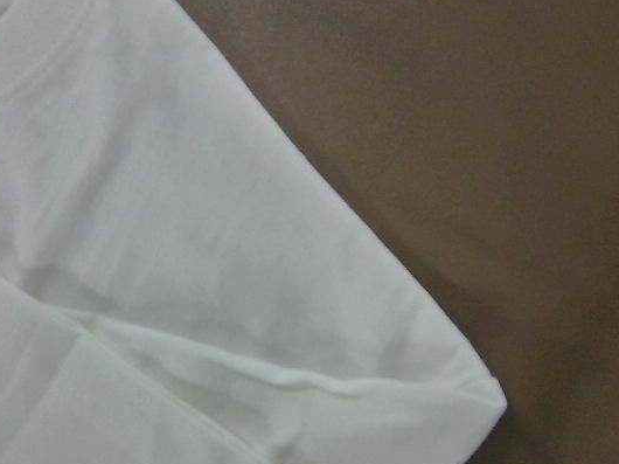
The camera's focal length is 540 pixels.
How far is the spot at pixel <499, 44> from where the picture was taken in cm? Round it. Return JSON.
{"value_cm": 16}
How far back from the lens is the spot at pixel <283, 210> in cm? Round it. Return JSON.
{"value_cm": 16}
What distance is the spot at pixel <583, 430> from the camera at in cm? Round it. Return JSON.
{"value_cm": 15}
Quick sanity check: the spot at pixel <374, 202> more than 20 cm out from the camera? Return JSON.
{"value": false}
